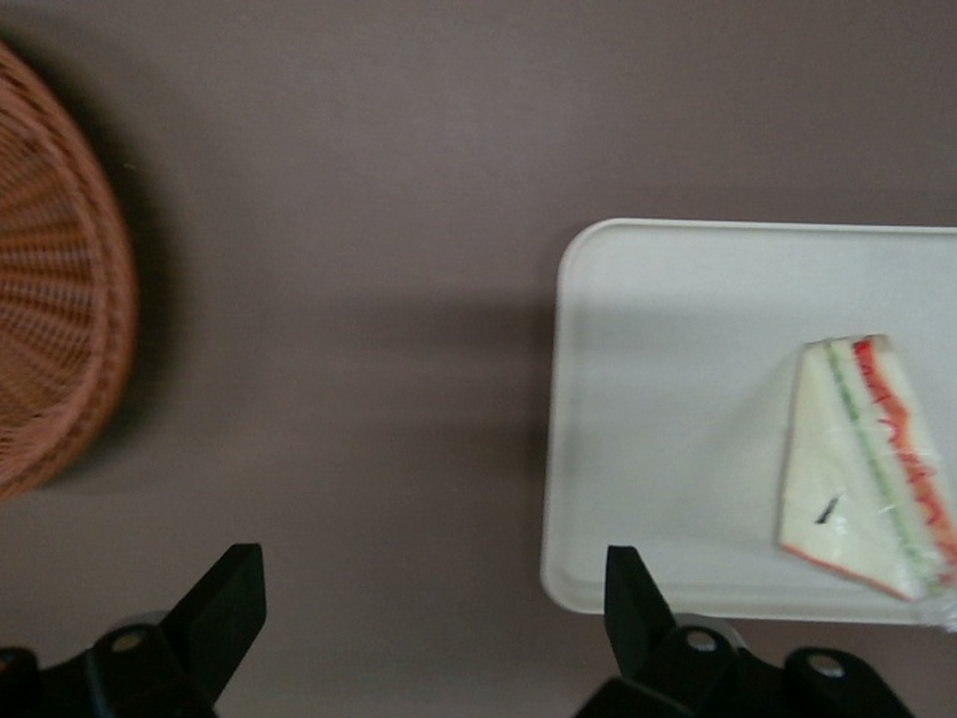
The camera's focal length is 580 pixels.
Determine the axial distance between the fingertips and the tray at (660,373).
The tray at (660,373): 204 mm.
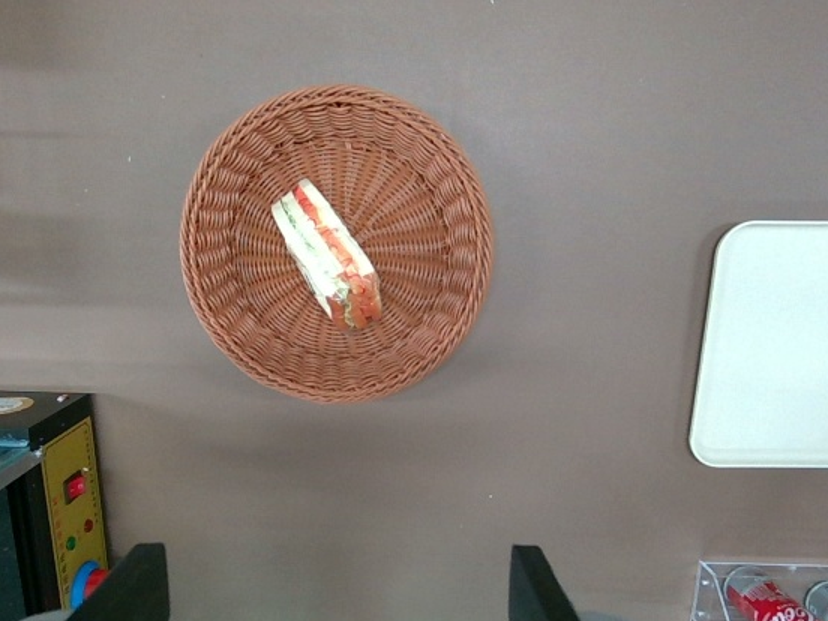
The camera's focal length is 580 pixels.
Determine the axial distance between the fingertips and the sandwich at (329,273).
The sandwich at (329,273): 334 mm.
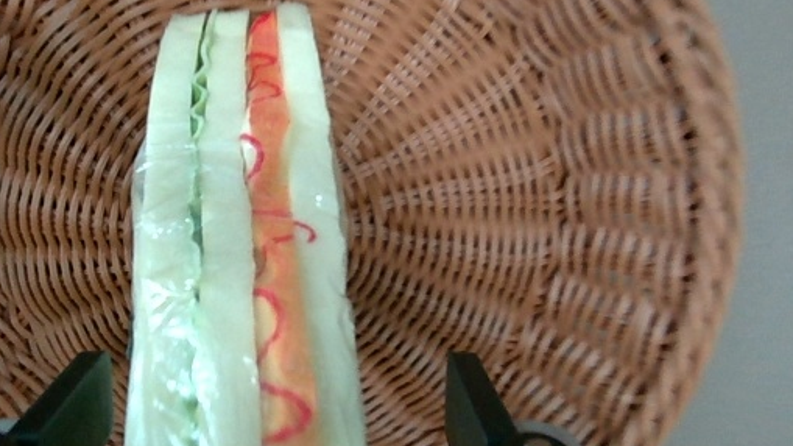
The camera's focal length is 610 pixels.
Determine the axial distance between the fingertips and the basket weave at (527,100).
The basket weave at (527,100): 66 mm.
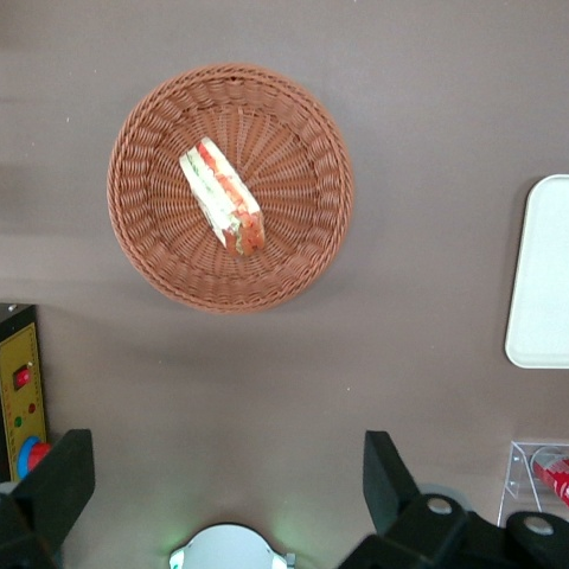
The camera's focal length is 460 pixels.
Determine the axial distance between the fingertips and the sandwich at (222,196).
The sandwich at (222,196): 358 mm.
